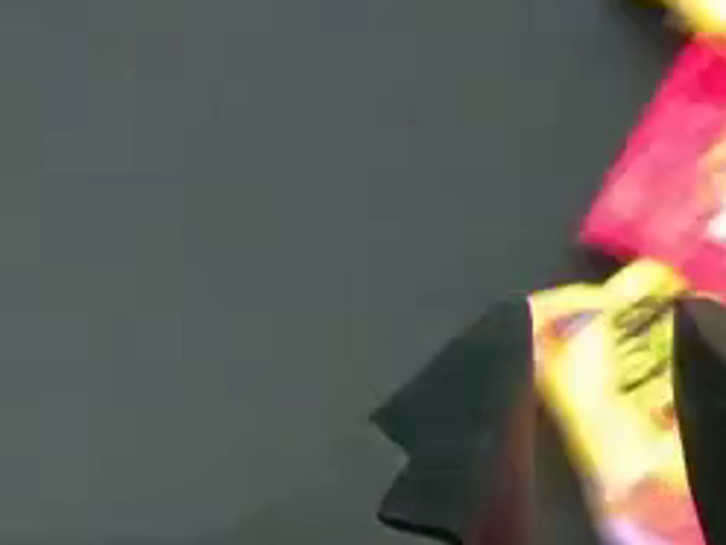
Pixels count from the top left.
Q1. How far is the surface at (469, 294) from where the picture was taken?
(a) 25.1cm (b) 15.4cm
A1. a

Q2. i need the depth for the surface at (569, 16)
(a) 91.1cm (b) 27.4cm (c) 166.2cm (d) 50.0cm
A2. b

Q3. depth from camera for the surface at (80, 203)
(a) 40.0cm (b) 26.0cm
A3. b

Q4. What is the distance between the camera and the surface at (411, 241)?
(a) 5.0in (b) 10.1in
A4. b

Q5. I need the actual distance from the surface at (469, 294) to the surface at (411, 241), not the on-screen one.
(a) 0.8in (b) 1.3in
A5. a

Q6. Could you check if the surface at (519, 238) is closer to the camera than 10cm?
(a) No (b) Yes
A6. a

